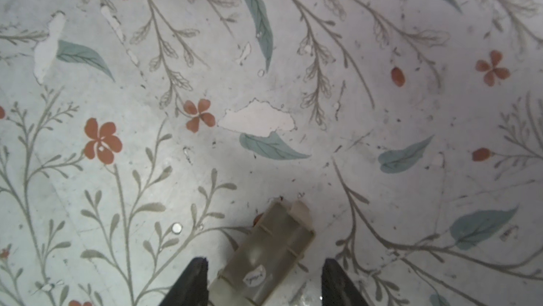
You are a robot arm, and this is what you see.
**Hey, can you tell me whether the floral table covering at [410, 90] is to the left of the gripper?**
nope

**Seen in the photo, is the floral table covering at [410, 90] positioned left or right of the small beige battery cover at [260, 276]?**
right

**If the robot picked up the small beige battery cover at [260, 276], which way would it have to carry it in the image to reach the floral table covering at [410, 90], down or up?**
up

